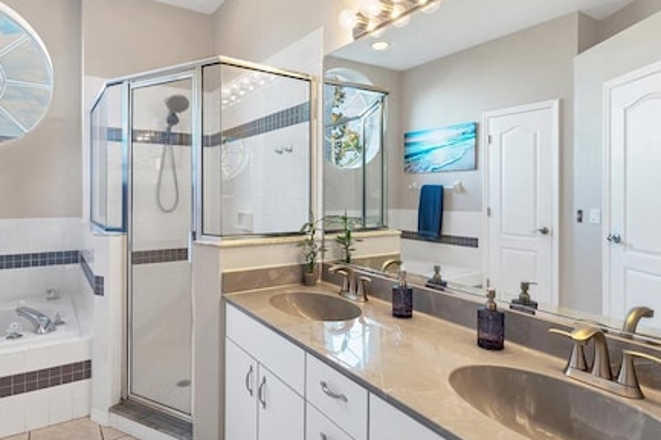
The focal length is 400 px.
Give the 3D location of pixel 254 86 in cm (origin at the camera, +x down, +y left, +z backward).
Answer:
(-74, 43, -216)

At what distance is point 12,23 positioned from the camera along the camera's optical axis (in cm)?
280

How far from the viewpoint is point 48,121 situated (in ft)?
9.52

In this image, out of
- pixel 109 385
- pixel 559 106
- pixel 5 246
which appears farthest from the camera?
pixel 5 246

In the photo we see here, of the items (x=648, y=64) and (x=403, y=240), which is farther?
(x=403, y=240)

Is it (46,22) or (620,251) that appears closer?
(620,251)

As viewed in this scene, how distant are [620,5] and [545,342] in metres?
0.91

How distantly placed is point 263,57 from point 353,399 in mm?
2132

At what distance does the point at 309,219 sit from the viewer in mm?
2155

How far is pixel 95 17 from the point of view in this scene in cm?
273

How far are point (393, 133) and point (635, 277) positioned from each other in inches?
37.3

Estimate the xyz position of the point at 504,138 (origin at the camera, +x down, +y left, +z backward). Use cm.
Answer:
(-27, -56, -134)

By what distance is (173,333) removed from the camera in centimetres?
248

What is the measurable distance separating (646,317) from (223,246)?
1454 mm

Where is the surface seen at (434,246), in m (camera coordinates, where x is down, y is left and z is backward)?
(0.10, -0.39, -1.60)

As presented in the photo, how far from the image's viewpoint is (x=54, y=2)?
2850 mm

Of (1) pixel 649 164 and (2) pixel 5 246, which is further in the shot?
(2) pixel 5 246

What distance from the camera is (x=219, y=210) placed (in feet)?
6.62

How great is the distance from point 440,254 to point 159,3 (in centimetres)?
290

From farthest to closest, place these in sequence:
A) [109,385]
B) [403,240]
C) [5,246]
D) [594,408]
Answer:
[5,246], [109,385], [403,240], [594,408]

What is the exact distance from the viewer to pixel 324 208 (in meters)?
2.11

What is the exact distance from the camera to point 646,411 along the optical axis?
0.91m

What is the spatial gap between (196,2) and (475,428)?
3.34 m
